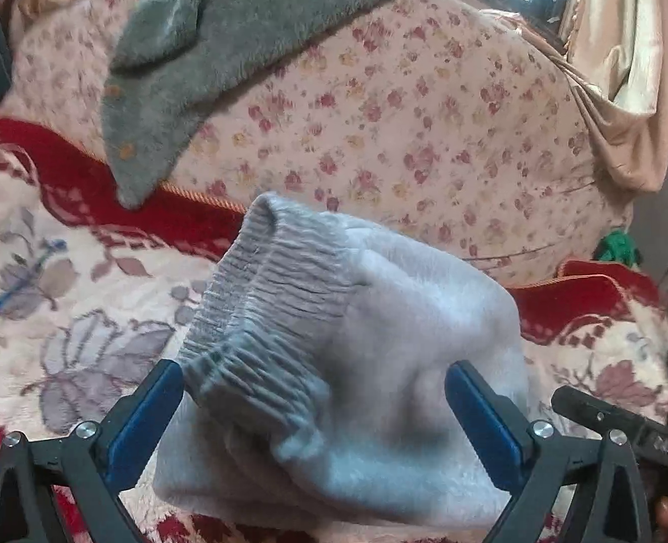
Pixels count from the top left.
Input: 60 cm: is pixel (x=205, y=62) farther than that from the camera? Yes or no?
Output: no
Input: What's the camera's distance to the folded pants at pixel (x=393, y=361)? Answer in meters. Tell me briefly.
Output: The range from the camera to the folded pants at pixel (x=393, y=361) is 0.146 m.
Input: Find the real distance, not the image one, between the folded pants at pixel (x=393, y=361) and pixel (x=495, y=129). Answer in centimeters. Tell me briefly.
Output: Between the folded pants at pixel (x=393, y=361) and pixel (x=495, y=129), the distance is 54.2 cm.
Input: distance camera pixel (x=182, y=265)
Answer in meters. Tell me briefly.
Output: The camera is separated from pixel (x=182, y=265) by 0.342 m.
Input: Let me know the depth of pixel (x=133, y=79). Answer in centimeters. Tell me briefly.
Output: The camera is separated from pixel (x=133, y=79) by 35.9 cm.
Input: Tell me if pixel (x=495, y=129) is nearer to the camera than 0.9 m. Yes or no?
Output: yes
